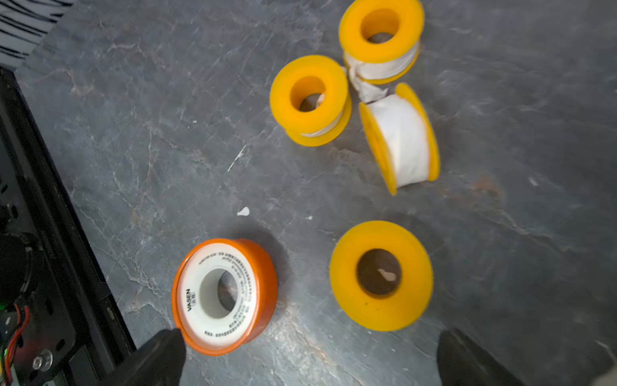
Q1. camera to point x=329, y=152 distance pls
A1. I'd estimate 20.6 centimetres.

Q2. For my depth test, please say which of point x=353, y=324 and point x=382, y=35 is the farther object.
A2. Point x=382, y=35 is the farther one.

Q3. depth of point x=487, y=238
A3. It's 16.6 centimetres away.

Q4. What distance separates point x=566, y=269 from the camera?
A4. About 15.2 centimetres from the camera.

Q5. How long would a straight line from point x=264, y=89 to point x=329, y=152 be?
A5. My estimate is 8.3 centimetres.

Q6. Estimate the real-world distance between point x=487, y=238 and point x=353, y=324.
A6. Roughly 9.9 centimetres in a straight line.

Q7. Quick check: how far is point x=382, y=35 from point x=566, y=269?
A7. Around 19.0 centimetres.

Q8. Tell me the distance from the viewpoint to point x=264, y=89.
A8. Its depth is about 23.4 centimetres.

